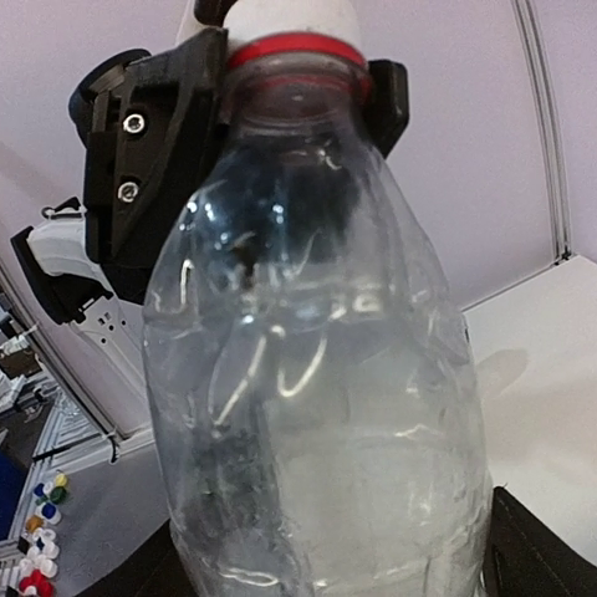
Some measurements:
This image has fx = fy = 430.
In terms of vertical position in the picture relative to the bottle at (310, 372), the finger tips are further down.
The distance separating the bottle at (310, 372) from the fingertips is 6 cm.
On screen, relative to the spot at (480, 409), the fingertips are lower.
